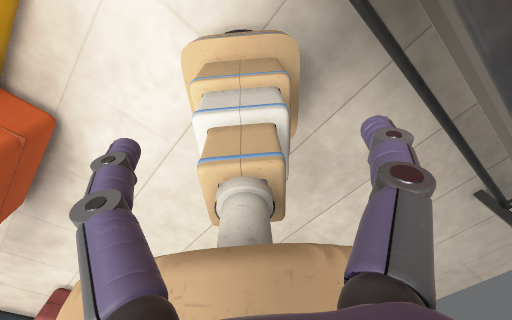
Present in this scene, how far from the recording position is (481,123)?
1.388 metres

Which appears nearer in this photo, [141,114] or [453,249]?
[141,114]

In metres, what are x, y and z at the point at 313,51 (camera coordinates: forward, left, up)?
(1.114, -0.285, 0.538)

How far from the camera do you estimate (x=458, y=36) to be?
13.20 inches

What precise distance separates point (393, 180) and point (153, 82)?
1.293 m

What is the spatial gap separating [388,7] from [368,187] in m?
1.116

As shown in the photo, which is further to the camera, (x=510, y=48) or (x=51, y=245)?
(x=51, y=245)

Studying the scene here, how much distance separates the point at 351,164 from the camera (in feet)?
4.993

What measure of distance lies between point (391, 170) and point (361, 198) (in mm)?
1813

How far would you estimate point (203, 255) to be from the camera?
0.252 m

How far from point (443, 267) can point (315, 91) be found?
8.108 ft

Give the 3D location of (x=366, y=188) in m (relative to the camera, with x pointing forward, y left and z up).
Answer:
(1.654, -0.814, -0.210)

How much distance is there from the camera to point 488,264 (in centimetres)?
234.4

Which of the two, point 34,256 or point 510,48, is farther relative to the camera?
point 34,256

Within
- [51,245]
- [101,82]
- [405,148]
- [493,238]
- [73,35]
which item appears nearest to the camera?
[405,148]

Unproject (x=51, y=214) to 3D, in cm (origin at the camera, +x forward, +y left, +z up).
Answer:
(165.7, 151.0, -40.2)

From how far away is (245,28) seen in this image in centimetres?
104.5

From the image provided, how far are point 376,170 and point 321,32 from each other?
1.178m

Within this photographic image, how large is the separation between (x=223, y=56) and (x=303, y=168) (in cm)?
89.4

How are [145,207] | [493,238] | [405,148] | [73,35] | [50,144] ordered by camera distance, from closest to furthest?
[405,148]
[73,35]
[50,144]
[145,207]
[493,238]

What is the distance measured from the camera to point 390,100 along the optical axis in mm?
1276

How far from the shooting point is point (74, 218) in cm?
7.9

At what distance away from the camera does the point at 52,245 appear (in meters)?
1.856
